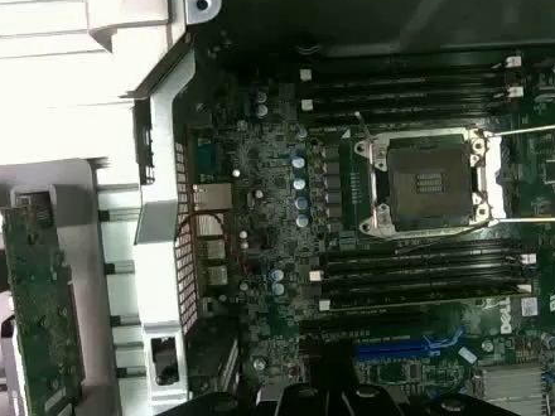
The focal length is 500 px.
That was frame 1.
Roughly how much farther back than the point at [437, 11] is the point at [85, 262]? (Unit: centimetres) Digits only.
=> 10.2
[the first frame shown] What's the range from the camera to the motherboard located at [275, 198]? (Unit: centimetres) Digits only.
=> 35.1
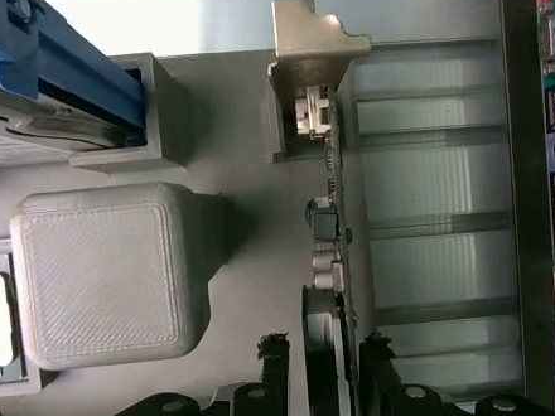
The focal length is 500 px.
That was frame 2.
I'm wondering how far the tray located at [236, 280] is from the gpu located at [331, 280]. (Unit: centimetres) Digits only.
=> 7.7
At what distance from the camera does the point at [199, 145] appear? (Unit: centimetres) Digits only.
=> 21.7
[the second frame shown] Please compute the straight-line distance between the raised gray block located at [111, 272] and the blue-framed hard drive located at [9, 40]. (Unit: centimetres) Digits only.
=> 4.5
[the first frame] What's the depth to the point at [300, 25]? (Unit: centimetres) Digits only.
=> 27.8
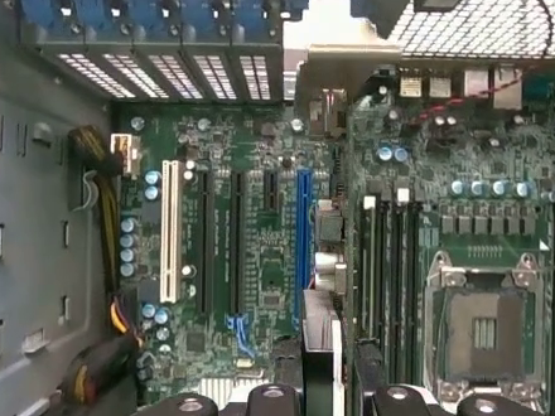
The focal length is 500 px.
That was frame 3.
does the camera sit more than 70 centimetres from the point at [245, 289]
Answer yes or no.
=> No
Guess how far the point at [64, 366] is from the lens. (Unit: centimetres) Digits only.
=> 25.8
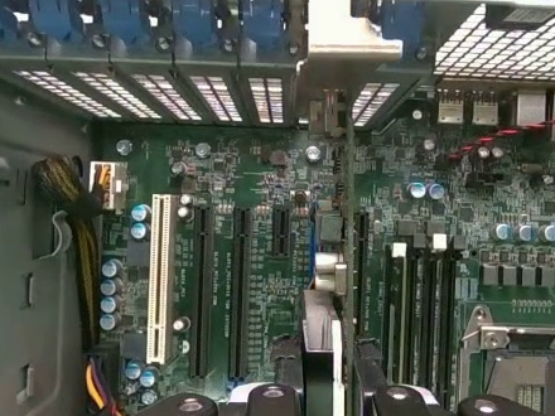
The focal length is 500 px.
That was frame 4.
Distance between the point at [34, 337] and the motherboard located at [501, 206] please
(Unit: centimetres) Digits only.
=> 23.6
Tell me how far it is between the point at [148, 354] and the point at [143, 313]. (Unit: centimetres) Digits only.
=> 2.4
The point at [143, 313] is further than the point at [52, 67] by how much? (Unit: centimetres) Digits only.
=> 9.8
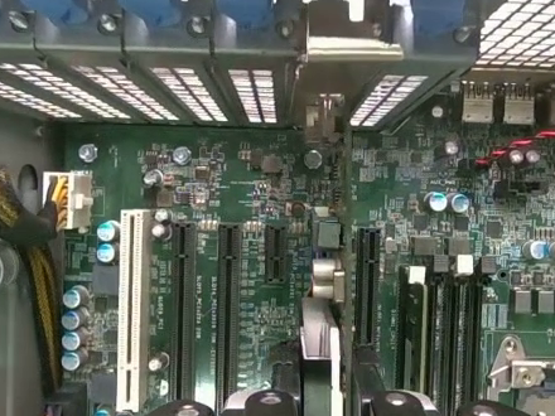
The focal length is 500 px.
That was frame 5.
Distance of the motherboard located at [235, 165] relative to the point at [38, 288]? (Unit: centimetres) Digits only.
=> 9.7
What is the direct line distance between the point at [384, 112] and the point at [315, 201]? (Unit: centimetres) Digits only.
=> 5.7
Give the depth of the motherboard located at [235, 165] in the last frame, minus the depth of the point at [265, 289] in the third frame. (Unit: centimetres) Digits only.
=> -8.8
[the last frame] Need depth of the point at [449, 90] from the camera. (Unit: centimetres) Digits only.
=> 19.7
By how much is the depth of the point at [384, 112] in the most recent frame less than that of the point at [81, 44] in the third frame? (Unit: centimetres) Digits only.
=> 2.9
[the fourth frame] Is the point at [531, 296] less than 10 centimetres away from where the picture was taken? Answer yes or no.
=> No
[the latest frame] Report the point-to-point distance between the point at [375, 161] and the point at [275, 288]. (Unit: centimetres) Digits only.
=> 7.2
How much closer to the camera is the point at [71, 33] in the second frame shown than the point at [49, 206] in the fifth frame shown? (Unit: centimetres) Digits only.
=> 6.8
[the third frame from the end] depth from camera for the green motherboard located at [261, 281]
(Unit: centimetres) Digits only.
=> 31.2
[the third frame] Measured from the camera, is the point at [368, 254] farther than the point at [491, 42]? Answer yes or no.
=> Yes
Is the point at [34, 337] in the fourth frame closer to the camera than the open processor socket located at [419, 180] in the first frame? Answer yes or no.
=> Yes
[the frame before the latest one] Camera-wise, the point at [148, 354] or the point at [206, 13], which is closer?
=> point at [206, 13]
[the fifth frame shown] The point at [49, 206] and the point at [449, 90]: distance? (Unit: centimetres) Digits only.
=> 16.0
